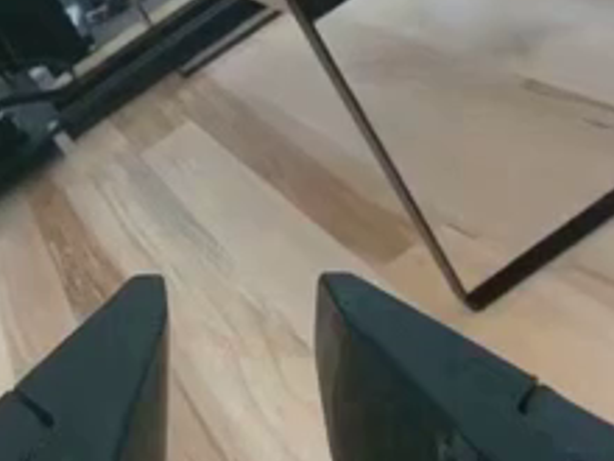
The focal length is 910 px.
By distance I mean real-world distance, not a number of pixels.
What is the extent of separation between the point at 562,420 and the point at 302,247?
0.375 m

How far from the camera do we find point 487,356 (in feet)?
0.282

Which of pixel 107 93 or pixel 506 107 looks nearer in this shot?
pixel 506 107

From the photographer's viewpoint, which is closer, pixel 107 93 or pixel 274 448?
pixel 274 448

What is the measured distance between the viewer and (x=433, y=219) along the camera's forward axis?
1.381 ft

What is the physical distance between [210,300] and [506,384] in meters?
0.376

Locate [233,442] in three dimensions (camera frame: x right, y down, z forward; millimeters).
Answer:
(-31, 83, 368)

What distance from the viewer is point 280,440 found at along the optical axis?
1.175 ft

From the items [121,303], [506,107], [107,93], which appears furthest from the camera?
[107,93]

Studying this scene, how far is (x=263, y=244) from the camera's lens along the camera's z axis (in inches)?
18.34

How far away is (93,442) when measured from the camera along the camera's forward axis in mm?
65

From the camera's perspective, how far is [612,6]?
49.1 cm

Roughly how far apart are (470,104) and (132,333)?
1.365ft

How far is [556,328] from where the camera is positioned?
1.124 feet

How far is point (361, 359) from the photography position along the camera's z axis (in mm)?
92

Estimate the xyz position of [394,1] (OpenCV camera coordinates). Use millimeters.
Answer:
(57, -157, 625)

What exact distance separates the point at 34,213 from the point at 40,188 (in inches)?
1.46

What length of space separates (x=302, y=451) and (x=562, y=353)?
0.321ft

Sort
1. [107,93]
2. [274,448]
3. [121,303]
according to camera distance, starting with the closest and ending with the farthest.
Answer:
[121,303]
[274,448]
[107,93]

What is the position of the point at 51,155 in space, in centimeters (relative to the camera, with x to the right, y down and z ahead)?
(-20.4, -5.9, 69.9)

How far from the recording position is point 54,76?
2.618 feet

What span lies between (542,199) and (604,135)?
0.143 feet
